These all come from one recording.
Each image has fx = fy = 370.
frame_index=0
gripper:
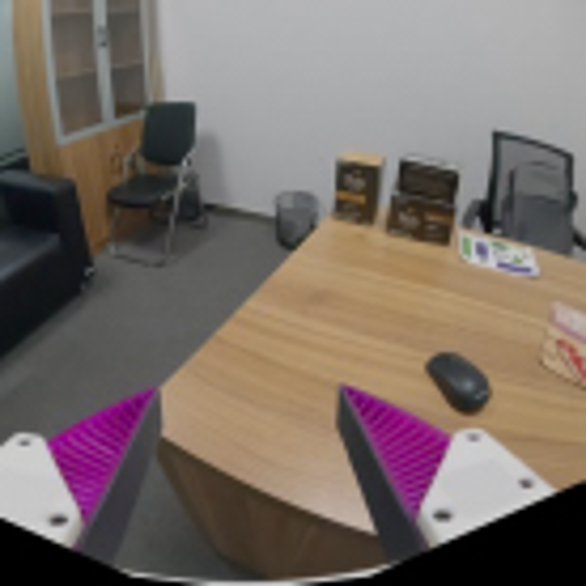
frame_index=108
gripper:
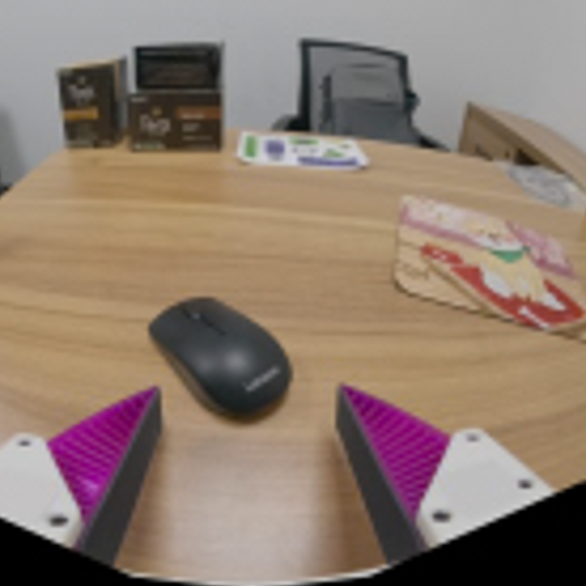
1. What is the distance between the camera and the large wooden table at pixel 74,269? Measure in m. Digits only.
0.301
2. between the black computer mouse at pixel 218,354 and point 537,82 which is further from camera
point 537,82
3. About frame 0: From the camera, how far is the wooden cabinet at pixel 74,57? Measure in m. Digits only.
1.358
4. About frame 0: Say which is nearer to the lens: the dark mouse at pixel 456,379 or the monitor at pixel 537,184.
dark mouse
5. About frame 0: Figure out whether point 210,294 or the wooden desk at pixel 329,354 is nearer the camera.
wooden desk at pixel 329,354
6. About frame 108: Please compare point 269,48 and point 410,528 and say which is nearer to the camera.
point 410,528
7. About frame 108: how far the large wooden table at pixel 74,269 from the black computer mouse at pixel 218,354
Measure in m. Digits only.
0.184
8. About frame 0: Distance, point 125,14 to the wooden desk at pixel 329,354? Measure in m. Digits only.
2.165
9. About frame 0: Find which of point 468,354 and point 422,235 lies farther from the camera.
point 422,235
